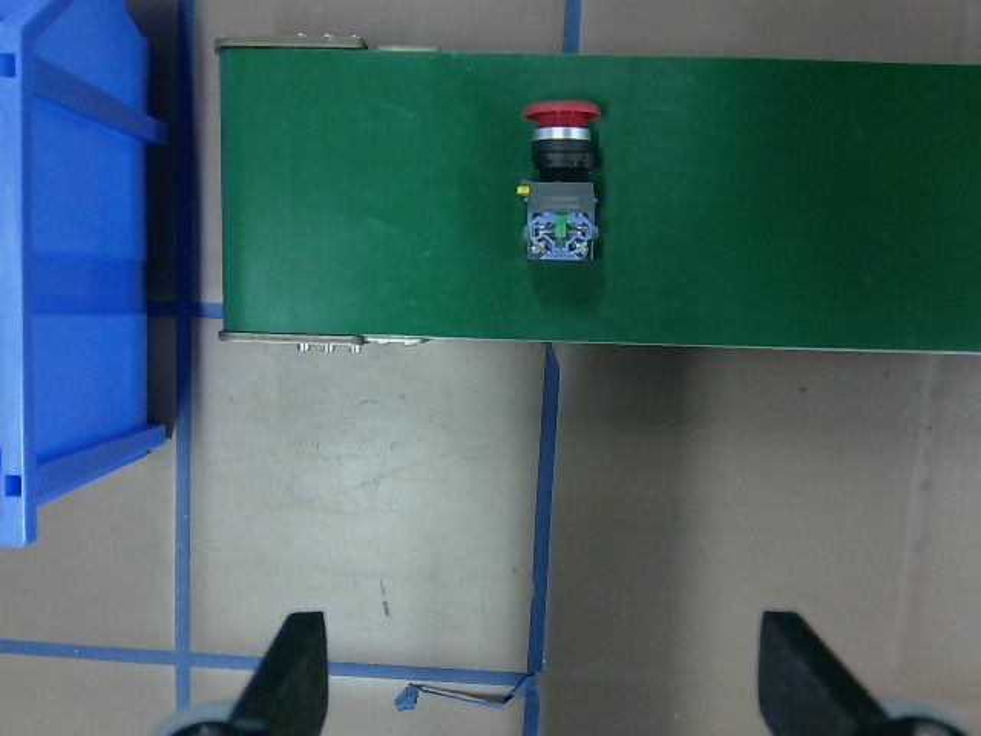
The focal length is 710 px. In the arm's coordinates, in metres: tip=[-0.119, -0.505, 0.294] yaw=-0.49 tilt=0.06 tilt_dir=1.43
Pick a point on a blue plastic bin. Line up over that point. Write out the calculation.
Blue plastic bin: pixel (77, 129)
Going straight down, the gripper lands at: (527, 433)
Offset right in the picture ≈ -0.231 m
Offset up in the picture ≈ 0.175 m
Picture right, in the arm's axes = (cos(yaw), sin(yaw)) = (cos(-0.49), sin(-0.49)) = (0.882, -0.471)
Picture up, in the arm's axes = (-sin(yaw), cos(yaw)) = (0.471, 0.882)
Move = offset right × picture right + offset up × picture up = -0.231 × (0.882, -0.471) + 0.175 × (0.471, 0.882) = (-0.121, 0.263) m
Goal = tip + move = (-0.119, -0.505) + (-0.121, 0.263) = (-0.240, -0.242) m
Distance to move = √((-0.121)² + 0.263²) = 0.289 m
Lined up before the move (within 0.02 m)? 0.289 ≥ 0.02, so no
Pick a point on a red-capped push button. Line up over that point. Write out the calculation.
Red-capped push button: pixel (557, 114)
Going straight down, the gripper lands at: (527, 433)
Offset right in the picture ≈ 0.017 m
Offset up in the picture ≈ 0.179 m
Picture right, in the arm's axes = (cos(yaw), sin(yaw)) = (cos(-0.49), sin(-0.49)) = (0.882, -0.471)
Picture up, in the arm's axes = (-sin(yaw), cos(yaw)) = (0.471, 0.882)
Move = offset right × picture right + offset up × picture up = 0.017 × (0.882, -0.471) + 0.179 × (0.471, 0.882) = (0.099, 0.150) m
Goal = tip + move = (-0.119, -0.505) + (0.099, 0.150) = (-0.020, -0.355) m
Distance to move = √(0.099² + 0.150²) = 0.180 m
Lined up before the move (within 0.02 m)? 0.180 ≥ 0.02, so no
